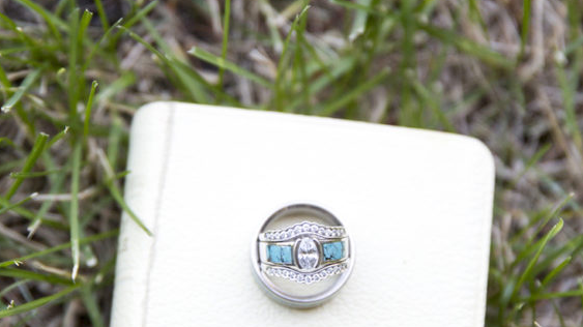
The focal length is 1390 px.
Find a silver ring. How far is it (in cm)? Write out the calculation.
Position in the image: (302, 256)
Opposite edges: (294, 306), (310, 205)
Apparent size = sqrt((310 - 294)^2 + (306 - 205)^2) = 102 px
Real size: about 2.2 cm
Distance from the camera = focal length * real size / apparent size = 1390 * 2.2 / 102 = 30.0 cm
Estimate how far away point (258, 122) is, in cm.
30.3
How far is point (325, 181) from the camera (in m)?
0.302
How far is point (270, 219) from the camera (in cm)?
29.5
